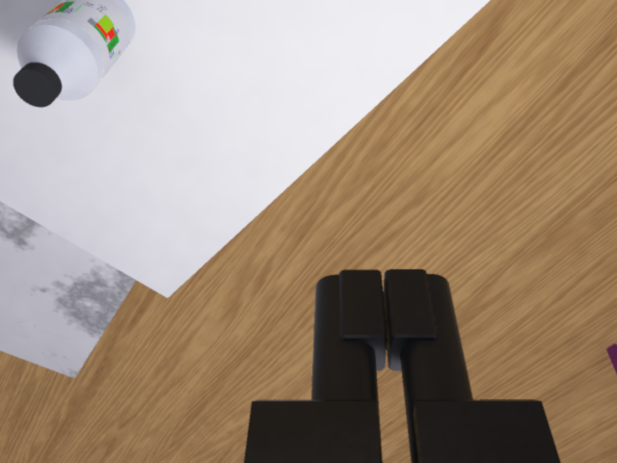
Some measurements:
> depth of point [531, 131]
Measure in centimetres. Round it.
137 cm
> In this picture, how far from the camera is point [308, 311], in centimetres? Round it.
182 cm
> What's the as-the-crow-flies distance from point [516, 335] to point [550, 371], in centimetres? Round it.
24 cm
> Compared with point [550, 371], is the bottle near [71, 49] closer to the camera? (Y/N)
Y
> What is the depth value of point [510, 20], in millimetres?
1203 mm
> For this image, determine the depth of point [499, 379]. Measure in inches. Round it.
78 in
